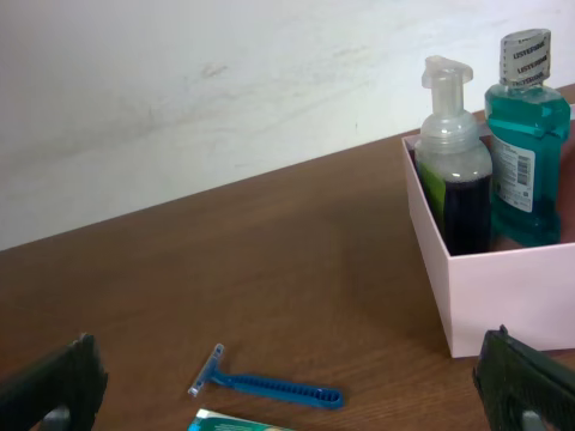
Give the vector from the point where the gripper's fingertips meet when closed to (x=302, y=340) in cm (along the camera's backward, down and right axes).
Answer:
(-22.6, 6.9, 1.2)

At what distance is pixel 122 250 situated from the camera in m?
0.541

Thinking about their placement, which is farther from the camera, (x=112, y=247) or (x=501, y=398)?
(x=112, y=247)

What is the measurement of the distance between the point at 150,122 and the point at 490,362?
1.906 ft

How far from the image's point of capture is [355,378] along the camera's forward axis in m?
0.278

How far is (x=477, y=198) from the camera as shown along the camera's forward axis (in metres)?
0.291

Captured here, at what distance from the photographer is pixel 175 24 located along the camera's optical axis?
525 millimetres

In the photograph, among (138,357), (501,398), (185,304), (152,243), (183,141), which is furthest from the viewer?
(183,141)

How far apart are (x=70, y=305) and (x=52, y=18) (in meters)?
0.372

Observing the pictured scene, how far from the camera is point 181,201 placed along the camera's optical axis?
63.1 centimetres

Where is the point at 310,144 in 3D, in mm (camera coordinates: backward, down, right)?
(-622, -114, 38)

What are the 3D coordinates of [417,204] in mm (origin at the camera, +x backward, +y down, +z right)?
(-344, -10, 116)

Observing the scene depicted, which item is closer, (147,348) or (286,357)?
(286,357)

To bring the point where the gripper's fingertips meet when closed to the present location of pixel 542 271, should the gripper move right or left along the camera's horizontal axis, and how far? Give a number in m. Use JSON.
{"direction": "right", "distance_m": 0.142}

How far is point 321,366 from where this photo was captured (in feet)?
0.966

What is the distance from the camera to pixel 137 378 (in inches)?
13.16

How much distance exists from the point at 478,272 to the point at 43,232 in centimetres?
67.4

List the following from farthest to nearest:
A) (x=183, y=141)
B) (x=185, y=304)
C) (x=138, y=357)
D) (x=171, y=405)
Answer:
(x=183, y=141) → (x=185, y=304) → (x=138, y=357) → (x=171, y=405)

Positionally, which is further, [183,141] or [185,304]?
[183,141]

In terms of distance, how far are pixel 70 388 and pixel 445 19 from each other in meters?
0.627

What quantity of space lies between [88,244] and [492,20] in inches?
26.86

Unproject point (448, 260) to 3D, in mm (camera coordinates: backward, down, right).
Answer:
(-224, 26, 94)

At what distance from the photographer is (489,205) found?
30.1 centimetres

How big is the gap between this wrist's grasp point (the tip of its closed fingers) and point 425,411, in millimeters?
196

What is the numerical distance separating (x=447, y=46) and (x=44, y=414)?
2.092 ft

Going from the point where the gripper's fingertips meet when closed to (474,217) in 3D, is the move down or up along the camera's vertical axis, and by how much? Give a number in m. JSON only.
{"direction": "up", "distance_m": 0.033}

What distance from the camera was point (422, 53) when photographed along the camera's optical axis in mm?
570
